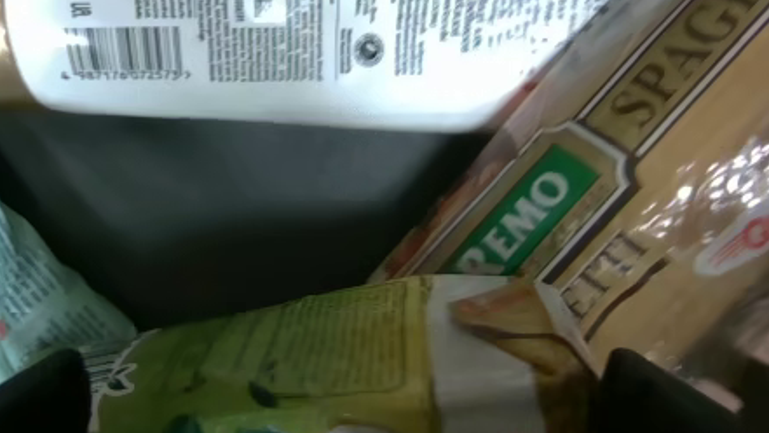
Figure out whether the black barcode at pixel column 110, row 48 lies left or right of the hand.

Left

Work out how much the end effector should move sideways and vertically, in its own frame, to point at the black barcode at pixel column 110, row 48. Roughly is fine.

Left: 5cm / up: 4cm

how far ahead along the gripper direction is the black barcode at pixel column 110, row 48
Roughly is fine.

6cm

